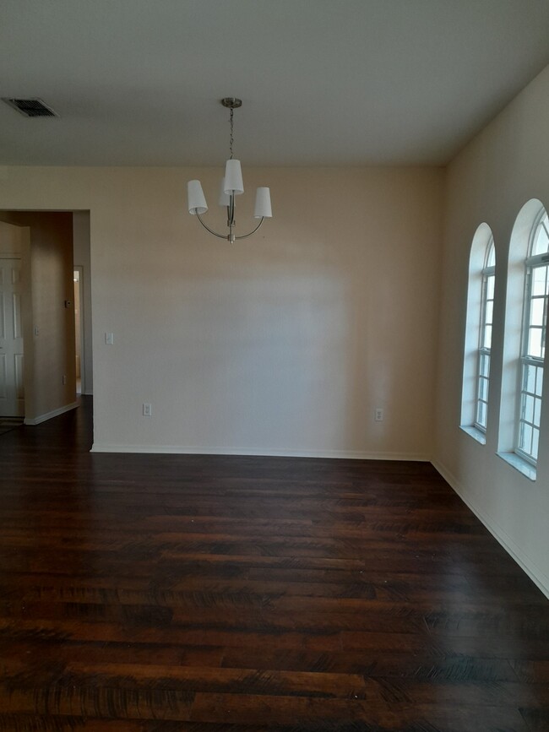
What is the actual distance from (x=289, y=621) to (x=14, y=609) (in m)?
1.31

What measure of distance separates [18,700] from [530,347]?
124 inches

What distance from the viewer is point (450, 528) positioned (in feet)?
10.7

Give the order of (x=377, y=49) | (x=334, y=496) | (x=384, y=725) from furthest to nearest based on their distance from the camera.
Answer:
(x=334, y=496) → (x=377, y=49) → (x=384, y=725)

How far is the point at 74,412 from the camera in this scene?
6.86 meters

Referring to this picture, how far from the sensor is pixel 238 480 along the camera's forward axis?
4129mm

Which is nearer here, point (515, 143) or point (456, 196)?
point (515, 143)

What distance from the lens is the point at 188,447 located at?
4.92 meters

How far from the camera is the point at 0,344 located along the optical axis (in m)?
6.32

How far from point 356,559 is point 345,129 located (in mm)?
3009

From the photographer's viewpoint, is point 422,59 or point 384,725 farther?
point 422,59

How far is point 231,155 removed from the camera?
4172 mm

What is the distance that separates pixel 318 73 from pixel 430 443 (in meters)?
3.42

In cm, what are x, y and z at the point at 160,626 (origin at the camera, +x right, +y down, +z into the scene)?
(-52, 118, 220)

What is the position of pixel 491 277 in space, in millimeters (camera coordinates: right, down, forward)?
(1672, -682, 3727)

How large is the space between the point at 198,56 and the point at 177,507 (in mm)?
2872

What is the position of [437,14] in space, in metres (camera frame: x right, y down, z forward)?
(0.75, -1.60, 2.21)

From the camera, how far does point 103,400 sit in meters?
4.93

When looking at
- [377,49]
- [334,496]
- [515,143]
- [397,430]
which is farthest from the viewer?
[397,430]

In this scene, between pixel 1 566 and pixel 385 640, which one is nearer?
pixel 385 640

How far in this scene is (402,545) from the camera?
9.84 ft

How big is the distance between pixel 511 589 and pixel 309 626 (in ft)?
3.68

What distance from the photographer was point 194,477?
4.21m
